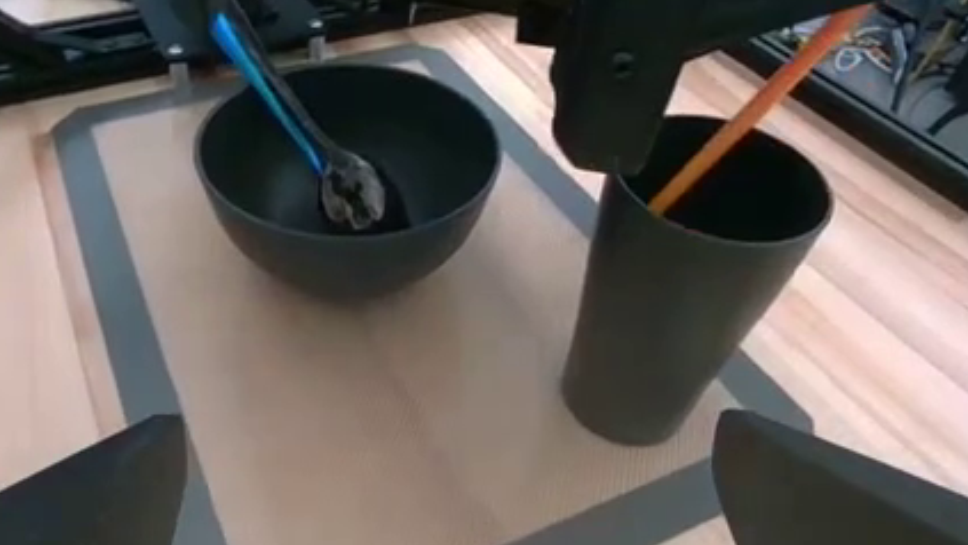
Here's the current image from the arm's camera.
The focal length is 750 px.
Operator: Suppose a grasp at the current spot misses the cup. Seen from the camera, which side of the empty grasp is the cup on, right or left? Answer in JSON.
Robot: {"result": "right"}
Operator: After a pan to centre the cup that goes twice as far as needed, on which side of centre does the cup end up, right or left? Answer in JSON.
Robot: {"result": "left"}
